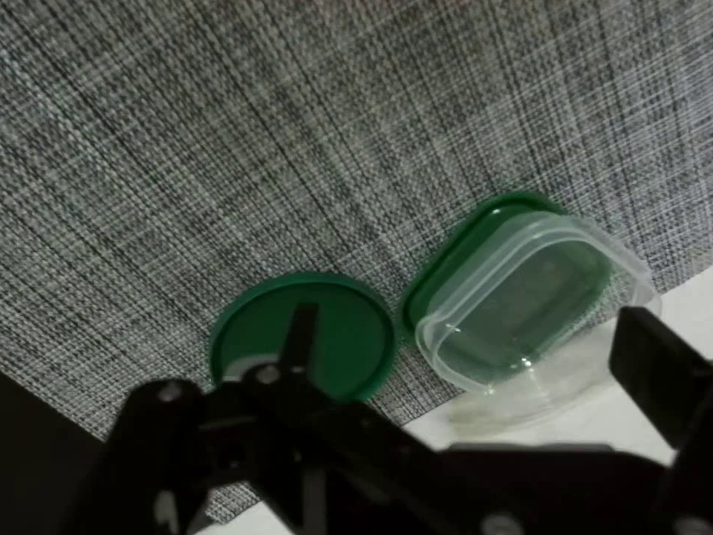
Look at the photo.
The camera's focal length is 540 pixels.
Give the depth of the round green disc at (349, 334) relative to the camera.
25.5 centimetres
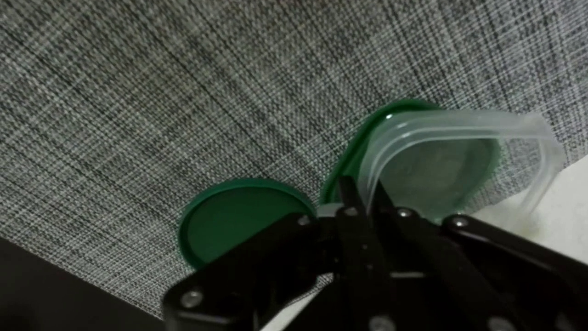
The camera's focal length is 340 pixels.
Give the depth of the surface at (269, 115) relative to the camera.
16.8 centimetres
